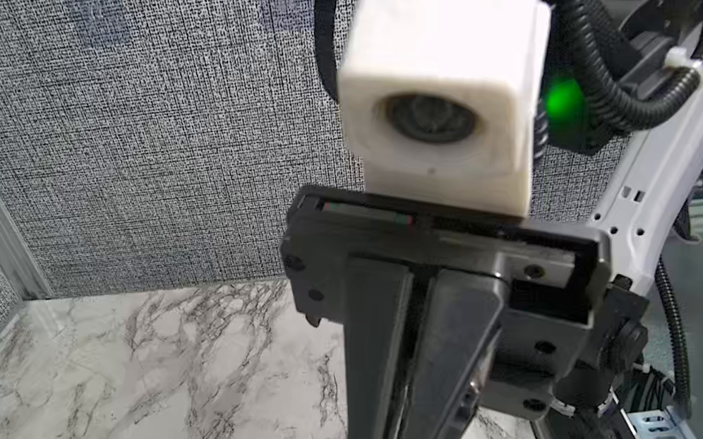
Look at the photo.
range to point [394, 82]: 9.2 cm
range to point [580, 318]: 15.3 cm
more remote of point [40, 105] and point [543, 29]: point [40, 105]
direct distance point [265, 161]–point [394, 82]: 62.1 cm
point [580, 318] distance from point [40, 105]: 72.6 cm
measured depth of point [31, 265]: 75.7 cm
